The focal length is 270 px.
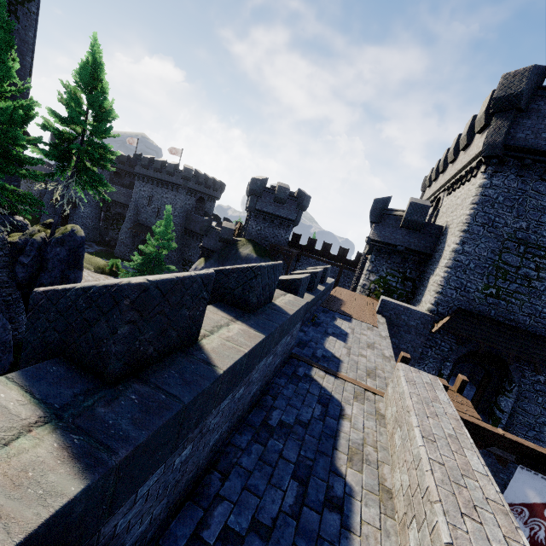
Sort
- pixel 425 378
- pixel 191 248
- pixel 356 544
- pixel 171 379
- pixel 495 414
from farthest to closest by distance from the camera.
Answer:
pixel 191 248 > pixel 495 414 > pixel 425 378 > pixel 356 544 > pixel 171 379

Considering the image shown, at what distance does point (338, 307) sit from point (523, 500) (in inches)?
385

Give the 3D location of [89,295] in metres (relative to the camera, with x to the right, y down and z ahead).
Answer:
(-1.64, 0.20, 2.44)

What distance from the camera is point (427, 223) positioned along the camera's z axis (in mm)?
19203

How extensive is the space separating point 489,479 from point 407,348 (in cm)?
1349

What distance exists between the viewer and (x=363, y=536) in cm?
353

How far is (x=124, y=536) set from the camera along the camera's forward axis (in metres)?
2.26

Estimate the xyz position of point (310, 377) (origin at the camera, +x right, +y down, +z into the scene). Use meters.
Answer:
(0.98, 2.69, 7.04)

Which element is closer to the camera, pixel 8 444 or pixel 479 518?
pixel 8 444

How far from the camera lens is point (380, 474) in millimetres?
4590

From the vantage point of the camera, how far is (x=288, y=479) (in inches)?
157

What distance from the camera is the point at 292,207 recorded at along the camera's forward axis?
101 ft

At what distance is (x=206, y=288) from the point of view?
3445 millimetres

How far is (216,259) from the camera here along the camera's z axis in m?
29.8

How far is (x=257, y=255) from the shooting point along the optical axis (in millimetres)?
28875

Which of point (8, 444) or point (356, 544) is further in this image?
point (356, 544)

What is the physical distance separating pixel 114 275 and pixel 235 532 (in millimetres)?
34173

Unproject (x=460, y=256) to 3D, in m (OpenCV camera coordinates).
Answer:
(10.29, -0.91, 15.00)

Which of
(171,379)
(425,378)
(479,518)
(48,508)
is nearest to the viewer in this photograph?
(48,508)

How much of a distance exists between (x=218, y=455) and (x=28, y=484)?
2980 mm

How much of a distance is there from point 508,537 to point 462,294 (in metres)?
14.6

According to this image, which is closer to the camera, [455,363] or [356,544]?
[356,544]

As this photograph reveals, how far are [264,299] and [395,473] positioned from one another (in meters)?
3.77
